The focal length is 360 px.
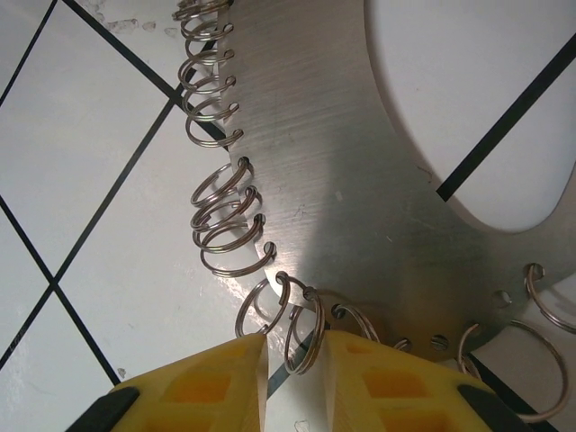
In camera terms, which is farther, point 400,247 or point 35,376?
point 35,376

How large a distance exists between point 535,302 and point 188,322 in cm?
10.6

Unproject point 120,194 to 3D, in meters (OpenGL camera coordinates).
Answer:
(-0.069, 0.010, -0.146)

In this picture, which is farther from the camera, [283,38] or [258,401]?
[283,38]

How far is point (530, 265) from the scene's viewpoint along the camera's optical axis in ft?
0.285

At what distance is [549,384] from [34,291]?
0.196 m

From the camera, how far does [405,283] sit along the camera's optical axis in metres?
0.097

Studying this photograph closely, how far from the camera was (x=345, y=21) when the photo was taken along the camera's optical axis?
4.35 inches

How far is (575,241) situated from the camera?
8.4 centimetres

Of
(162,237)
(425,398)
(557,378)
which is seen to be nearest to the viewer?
(425,398)

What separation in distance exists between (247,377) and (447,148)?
0.254ft

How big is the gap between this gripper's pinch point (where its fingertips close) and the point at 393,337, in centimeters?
2.7

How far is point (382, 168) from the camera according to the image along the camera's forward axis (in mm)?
103

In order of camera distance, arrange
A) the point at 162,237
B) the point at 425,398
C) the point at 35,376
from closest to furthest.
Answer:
the point at 425,398 < the point at 162,237 < the point at 35,376

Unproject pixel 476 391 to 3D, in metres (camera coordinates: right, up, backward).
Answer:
(0.033, -0.030, -0.061)

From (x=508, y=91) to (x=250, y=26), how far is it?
0.279 ft

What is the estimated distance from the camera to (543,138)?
88 millimetres

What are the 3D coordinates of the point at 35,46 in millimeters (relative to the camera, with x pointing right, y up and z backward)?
(-127, 88, -178)

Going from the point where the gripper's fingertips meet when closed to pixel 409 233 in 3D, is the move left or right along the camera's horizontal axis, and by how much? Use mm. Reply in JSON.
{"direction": "right", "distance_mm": 32}

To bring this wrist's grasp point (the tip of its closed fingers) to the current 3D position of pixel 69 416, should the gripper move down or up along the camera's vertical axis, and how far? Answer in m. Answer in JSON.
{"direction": "down", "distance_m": 0.048}

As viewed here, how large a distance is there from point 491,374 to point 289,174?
0.078 meters

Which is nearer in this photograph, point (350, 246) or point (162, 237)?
point (350, 246)

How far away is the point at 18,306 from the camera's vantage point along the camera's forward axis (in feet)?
0.546

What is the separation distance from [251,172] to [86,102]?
0.095 m

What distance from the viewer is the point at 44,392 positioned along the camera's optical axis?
0.507ft

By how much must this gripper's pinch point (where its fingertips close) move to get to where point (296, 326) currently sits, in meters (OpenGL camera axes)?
(0.001, 0.001, -0.017)

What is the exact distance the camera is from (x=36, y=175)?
0.169 m
